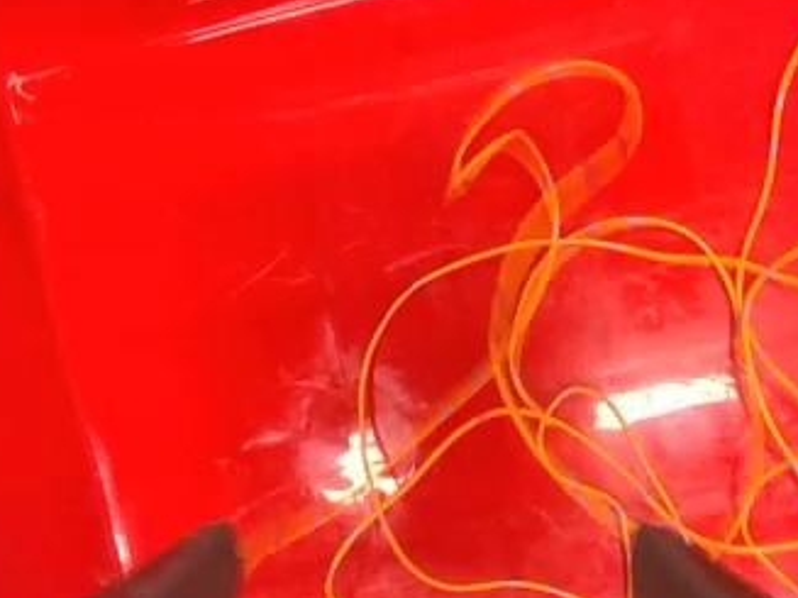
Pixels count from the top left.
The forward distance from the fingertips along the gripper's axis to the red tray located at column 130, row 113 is 18.2 centimeters.
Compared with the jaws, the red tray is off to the left.
